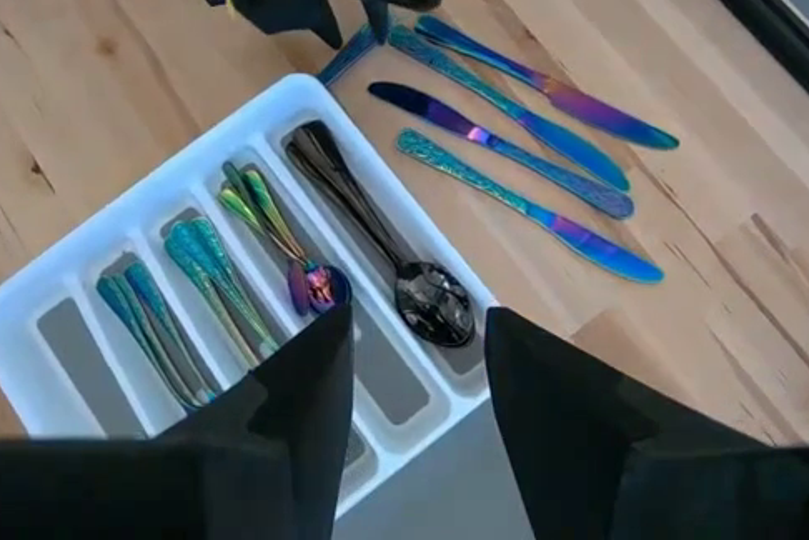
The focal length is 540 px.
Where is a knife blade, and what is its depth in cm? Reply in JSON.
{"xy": [398, 95], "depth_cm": 43.9}
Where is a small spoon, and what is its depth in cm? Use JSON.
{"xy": [431, 297], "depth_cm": 39.0}
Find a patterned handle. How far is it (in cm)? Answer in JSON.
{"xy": [591, 190], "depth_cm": 41.9}
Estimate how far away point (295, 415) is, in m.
0.063
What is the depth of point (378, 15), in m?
0.399
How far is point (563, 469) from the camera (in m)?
0.073
